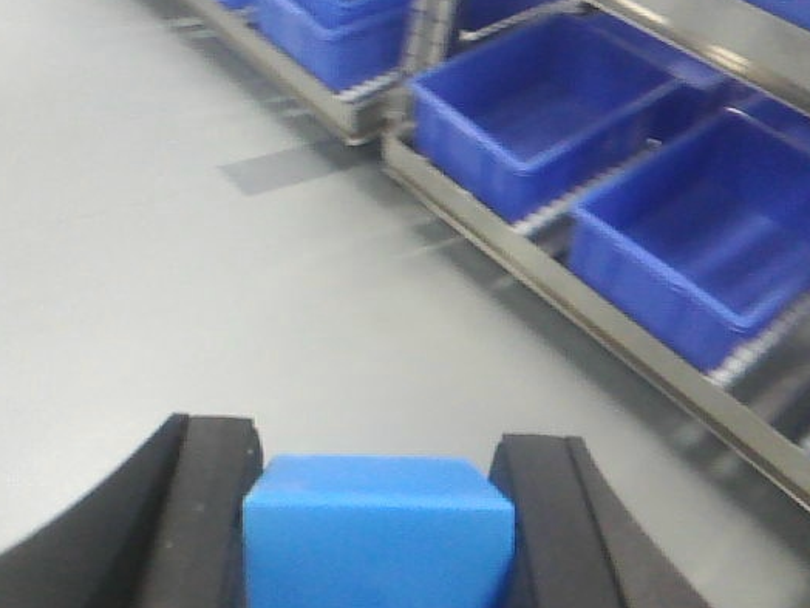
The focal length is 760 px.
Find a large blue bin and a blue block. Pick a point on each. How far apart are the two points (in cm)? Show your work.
Large blue bin: at (714, 232), depth ≈ 153.7 cm
Blue block: at (379, 557), depth ≈ 10.3 cm
Offset across the image ≈ 73.6 cm
Depth offset = 153.7 − 10.3 = 143.4 cm
Straight-line distance = √(offset across the image² + depth offset²) = √(73.6² + 143.4²) = 161.2 cm
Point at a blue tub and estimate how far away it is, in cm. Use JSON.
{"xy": [547, 105], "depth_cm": 181.0}
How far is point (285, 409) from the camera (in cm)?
138.9
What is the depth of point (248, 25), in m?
1.944
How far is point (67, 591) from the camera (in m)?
0.076
